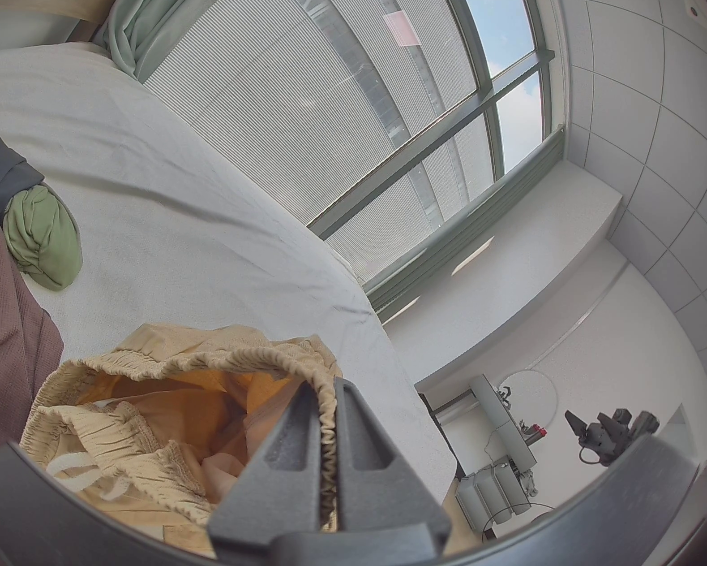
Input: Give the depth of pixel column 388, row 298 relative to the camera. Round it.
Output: about 2.2 metres
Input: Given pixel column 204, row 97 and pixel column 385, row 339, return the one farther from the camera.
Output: pixel column 385, row 339
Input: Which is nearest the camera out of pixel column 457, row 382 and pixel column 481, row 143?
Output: pixel column 481, row 143
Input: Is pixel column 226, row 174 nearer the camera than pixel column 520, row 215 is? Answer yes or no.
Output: yes
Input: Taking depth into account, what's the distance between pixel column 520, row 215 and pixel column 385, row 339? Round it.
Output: about 1.9 metres
